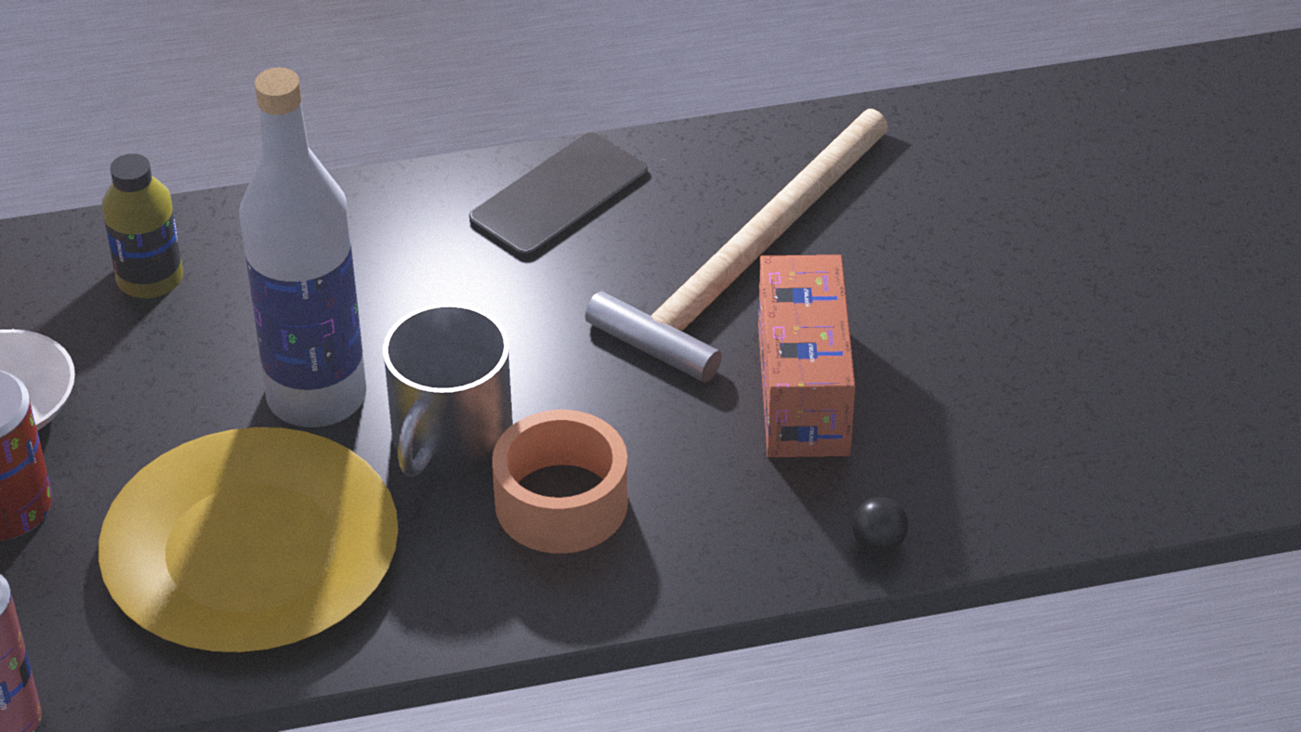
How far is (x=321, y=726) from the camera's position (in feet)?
9.522

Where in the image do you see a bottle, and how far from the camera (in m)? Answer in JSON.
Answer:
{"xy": [141, 229], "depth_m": 2.102}

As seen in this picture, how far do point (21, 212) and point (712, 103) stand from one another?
0.899m

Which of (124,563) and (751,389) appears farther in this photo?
(751,389)

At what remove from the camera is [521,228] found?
219.5 cm

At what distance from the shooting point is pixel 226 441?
2.023 metres

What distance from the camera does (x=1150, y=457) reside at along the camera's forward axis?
2.030 metres

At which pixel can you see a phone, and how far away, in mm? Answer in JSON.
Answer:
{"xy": [558, 194], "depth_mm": 2224}

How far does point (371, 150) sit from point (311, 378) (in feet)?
5.148

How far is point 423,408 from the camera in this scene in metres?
1.963

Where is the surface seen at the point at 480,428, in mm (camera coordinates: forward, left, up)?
(1994, 123, -45)

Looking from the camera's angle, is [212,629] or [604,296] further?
[604,296]

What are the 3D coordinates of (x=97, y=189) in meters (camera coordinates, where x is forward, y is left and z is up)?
(3.503, 0.704, 0.225)

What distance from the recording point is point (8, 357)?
2.086m

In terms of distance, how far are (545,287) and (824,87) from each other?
154.6 cm

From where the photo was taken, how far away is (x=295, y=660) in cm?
189.8

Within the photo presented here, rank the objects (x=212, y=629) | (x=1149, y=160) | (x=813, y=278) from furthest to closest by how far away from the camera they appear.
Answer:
1. (x=1149, y=160)
2. (x=813, y=278)
3. (x=212, y=629)

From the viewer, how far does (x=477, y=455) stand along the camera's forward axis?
2.011 m

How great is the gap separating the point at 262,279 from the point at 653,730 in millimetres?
1079
